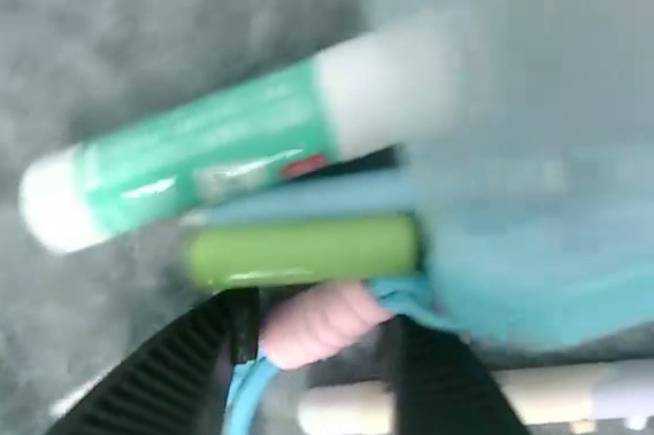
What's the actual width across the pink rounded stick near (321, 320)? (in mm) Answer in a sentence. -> The pink rounded stick near (321, 320) has a width of 16 mm.
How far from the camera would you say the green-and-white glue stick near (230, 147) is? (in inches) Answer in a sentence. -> From where the picture was taken, the green-and-white glue stick near (230, 147) is about 4.0 in away.
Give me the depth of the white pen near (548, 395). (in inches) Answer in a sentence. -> The camera sees the white pen near (548, 395) at a depth of 4.9 in.
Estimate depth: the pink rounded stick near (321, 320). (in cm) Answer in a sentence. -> Along the camera's viewing axis, the pink rounded stick near (321, 320) is 12.1 cm out.
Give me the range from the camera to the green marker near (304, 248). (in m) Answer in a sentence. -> From the viewpoint of this photo, the green marker near (304, 248) is 0.111 m away.
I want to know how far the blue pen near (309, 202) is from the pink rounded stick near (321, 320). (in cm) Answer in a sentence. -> The Euclidean distance from the blue pen near (309, 202) to the pink rounded stick near (321, 320) measures 2.9 cm.
